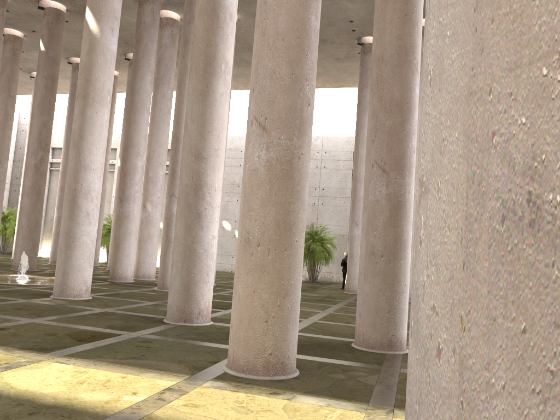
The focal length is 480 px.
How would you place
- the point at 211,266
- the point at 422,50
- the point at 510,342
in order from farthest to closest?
1. the point at 422,50
2. the point at 211,266
3. the point at 510,342

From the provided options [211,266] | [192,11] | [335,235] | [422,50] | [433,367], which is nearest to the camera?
[433,367]

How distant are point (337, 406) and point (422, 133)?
369cm

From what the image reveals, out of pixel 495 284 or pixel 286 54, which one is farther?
pixel 286 54

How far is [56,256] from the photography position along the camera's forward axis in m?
23.9

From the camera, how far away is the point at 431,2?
139 centimetres

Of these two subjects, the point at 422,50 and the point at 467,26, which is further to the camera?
the point at 422,50

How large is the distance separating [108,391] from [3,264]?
19.3 m

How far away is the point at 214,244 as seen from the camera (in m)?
8.84

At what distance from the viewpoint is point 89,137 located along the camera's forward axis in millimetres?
11149

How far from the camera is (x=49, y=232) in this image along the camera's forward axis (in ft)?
106

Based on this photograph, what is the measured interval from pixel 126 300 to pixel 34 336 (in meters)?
4.85

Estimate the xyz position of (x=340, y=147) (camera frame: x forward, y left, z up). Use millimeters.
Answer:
(27433, -3449, 3542)

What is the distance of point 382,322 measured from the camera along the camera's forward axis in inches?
287

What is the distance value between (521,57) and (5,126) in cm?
2443

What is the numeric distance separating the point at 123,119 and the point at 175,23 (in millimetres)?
6284

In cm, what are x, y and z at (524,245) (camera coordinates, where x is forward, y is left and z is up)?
(103, -52, -8)

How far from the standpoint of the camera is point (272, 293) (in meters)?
5.33

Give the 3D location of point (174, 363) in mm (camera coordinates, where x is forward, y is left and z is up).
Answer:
(5633, 1229, -1782)

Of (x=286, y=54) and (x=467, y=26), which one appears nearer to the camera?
(x=467, y=26)

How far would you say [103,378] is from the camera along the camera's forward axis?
15.7 ft

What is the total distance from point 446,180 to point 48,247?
35.0 meters

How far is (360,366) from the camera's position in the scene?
6.23m
